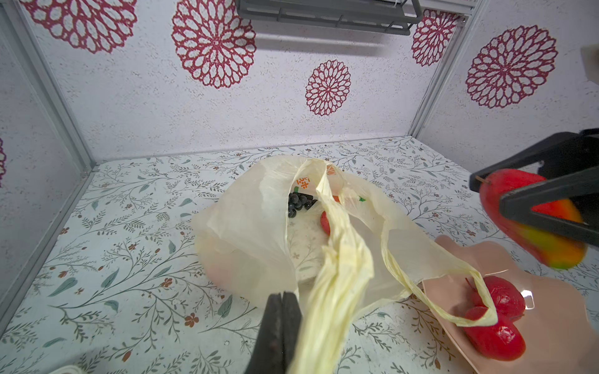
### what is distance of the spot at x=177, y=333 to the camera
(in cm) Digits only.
28.7

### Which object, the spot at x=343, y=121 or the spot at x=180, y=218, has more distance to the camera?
spot at x=343, y=121

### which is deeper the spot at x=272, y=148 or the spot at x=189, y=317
spot at x=272, y=148

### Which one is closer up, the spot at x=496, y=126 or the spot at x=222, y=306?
spot at x=222, y=306

